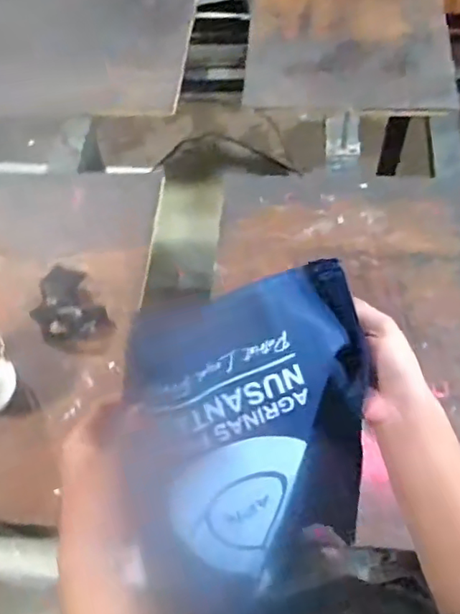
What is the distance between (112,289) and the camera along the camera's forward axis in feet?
2.948

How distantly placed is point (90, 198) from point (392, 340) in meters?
0.651

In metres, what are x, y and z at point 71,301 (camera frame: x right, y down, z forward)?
(-0.230, -0.007, 0.806)

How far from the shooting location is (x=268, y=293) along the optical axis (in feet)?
1.312

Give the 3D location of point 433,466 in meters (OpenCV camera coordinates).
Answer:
(0.162, 0.127, 0.426)

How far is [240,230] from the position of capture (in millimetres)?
908

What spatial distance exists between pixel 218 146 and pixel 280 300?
5.049 ft

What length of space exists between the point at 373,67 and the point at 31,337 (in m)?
0.830

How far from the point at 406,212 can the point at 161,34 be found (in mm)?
1391

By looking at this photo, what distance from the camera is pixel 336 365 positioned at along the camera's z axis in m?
0.424

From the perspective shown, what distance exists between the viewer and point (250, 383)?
0.405m

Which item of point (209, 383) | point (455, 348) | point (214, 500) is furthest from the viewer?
point (455, 348)

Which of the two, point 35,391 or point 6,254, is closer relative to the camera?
point 35,391

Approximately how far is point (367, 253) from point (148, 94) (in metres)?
1.420

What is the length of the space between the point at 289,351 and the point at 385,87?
88.1cm

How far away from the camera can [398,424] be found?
0.433 metres

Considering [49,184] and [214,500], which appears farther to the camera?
[49,184]

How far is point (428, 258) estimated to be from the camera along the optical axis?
2.731 ft

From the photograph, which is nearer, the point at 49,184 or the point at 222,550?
the point at 222,550

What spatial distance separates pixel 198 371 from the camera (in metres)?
0.395

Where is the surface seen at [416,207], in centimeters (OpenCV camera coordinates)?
(30.2, -15.9, 90.0)

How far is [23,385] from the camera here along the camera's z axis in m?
0.776

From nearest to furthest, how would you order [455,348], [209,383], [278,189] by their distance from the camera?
1. [209,383]
2. [455,348]
3. [278,189]
